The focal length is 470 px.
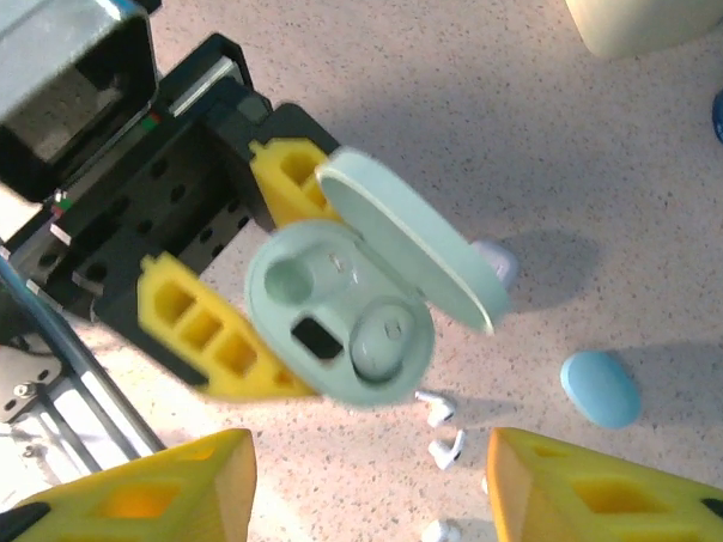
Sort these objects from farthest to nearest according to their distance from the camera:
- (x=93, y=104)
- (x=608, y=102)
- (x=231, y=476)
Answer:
(x=608, y=102), (x=93, y=104), (x=231, y=476)

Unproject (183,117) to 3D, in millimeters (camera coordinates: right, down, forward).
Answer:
(-54, -46, 142)

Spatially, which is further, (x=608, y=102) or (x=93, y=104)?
(x=608, y=102)

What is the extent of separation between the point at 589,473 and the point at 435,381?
1.017 feet

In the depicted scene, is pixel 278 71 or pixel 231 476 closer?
pixel 231 476

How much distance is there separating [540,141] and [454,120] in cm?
7.9

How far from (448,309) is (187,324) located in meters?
0.072

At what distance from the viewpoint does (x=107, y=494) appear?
6.8 cm

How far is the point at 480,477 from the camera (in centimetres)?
35.3

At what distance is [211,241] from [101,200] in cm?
5.6

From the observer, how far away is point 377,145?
0.427 m

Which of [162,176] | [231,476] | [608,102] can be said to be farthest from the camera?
[608,102]

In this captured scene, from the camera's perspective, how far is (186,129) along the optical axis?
14.1 cm

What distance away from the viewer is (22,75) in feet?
0.297

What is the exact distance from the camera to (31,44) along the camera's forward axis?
9.1 cm

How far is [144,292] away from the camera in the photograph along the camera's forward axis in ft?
0.422

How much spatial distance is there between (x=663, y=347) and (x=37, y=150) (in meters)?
0.415

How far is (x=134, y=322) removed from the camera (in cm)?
12.6

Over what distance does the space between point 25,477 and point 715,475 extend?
0.543 metres

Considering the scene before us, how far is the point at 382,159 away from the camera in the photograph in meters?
0.424

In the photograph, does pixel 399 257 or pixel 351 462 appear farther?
pixel 351 462

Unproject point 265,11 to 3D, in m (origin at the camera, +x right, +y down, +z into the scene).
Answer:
(-0.097, -0.262, 0.474)

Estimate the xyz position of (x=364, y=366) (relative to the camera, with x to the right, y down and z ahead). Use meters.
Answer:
(0.001, 0.026, 0.129)
